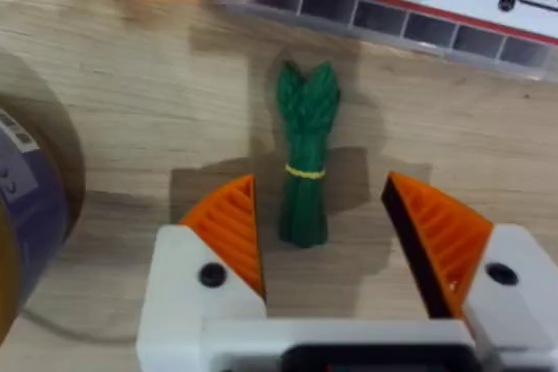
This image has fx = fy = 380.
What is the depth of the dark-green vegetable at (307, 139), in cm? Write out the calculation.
Physical size ≈ 8.9 cm
Opposite edges: (307, 72), (307, 247)
Size in pixels = 247 - 72 = 175 px
Distance = focal length * physical size / size in pixels = 380 * 8.9 / 175 = 19.3 cm
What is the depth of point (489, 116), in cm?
20.1
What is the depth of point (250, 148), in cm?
19.7
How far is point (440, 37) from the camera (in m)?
0.163
